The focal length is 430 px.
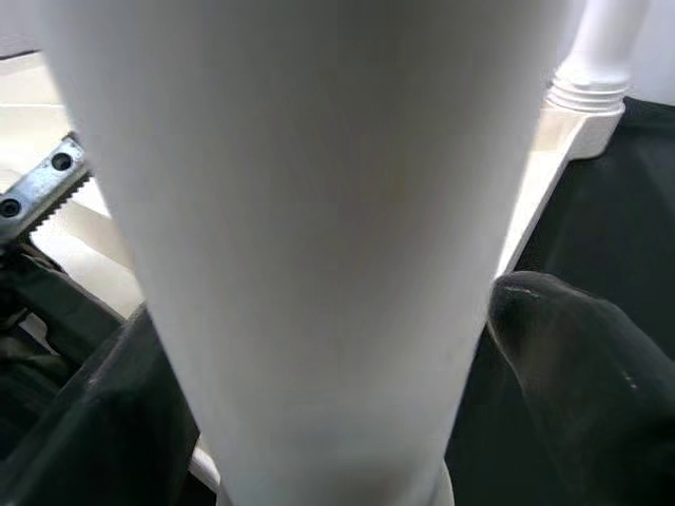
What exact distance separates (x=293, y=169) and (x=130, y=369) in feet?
0.125

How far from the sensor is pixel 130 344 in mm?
63

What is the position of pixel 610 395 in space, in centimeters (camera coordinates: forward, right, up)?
(6.1, 4.0, -2.1)

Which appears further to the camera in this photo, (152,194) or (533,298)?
(533,298)

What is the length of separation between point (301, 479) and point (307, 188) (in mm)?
44

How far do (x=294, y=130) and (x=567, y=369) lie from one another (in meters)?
0.059

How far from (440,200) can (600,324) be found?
3.9 cm

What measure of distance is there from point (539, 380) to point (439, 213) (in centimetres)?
4.4

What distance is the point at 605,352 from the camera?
64 millimetres

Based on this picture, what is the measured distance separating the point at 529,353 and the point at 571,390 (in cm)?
1.2

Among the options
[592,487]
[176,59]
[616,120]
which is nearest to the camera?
[176,59]

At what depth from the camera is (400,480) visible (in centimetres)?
6.8

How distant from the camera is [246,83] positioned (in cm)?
4.2

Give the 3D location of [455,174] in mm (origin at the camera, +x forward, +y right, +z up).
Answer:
(47, 13, 8)

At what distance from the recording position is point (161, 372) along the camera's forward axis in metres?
0.063

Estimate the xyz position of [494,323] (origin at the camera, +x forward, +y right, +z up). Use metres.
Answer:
(0.090, 0.034, -0.016)

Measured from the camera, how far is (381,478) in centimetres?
6.5

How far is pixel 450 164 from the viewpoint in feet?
0.152

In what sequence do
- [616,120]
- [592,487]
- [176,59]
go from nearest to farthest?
[176,59] → [592,487] → [616,120]

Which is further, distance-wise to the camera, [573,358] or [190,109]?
[573,358]

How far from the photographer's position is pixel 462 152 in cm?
4.6

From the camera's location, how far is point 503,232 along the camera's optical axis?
6.3 centimetres

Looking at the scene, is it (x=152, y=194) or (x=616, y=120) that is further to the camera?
(x=616, y=120)
